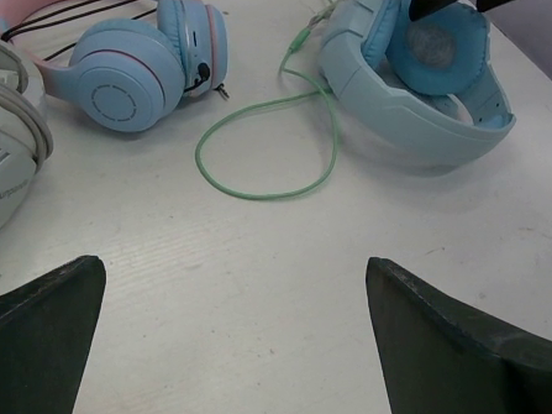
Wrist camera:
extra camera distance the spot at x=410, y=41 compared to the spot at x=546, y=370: 43.3 cm
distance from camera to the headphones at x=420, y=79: 51.2 cm
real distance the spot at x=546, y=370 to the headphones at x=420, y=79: 48.8 cm
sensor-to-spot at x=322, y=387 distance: 31.9 cm
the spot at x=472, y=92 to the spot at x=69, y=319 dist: 46.9 cm
